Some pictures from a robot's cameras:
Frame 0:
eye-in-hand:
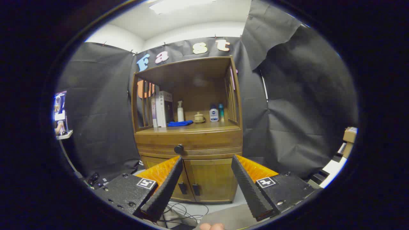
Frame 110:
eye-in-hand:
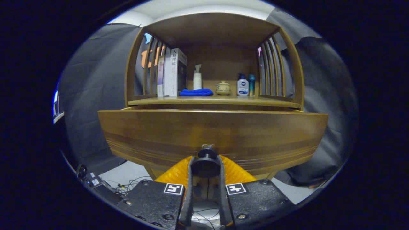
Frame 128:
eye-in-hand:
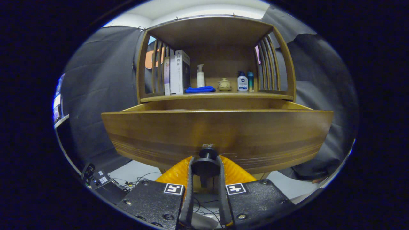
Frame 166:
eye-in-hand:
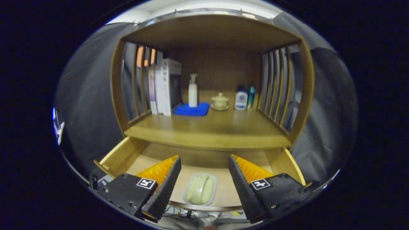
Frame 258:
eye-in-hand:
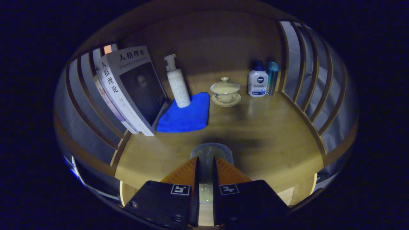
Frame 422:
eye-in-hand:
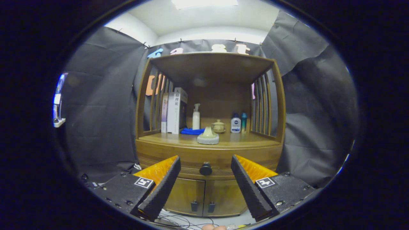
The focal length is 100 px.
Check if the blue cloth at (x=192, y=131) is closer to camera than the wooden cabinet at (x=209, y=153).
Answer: no
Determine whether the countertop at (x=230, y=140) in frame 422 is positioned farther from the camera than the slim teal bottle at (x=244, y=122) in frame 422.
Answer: no
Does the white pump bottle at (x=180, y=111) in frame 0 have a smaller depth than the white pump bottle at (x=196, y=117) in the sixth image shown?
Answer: no
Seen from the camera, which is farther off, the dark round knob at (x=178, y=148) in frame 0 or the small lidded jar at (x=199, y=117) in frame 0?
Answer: the small lidded jar
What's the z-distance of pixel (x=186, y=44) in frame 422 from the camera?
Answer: ~1.021 meters
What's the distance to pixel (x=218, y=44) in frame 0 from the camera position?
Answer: ~1.014 meters
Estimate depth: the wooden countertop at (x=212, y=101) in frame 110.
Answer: ~0.230 meters
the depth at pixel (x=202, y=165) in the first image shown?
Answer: ~0.431 meters
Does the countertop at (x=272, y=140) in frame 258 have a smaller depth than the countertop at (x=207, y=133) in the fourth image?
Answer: yes
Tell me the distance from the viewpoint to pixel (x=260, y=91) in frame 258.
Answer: ~0.286 meters
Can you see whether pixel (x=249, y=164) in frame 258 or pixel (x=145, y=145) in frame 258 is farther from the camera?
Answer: pixel (x=145, y=145) in frame 258
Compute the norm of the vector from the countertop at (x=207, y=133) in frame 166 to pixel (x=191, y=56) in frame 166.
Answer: ~0.447 meters
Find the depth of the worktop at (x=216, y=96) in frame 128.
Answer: ~0.280 meters
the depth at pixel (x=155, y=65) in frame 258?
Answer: ~0.249 meters
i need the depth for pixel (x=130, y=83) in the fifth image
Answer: ~0.164 meters
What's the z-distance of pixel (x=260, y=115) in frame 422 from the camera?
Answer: ~0.490 meters
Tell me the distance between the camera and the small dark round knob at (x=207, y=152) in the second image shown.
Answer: ~0.128 meters
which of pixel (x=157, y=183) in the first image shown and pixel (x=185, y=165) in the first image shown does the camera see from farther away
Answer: pixel (x=185, y=165) in the first image shown
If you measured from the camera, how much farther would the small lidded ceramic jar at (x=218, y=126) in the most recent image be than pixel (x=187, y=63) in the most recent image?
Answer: ~0.177 meters
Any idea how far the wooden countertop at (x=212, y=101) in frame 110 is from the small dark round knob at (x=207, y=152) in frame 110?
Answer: ~0.140 meters
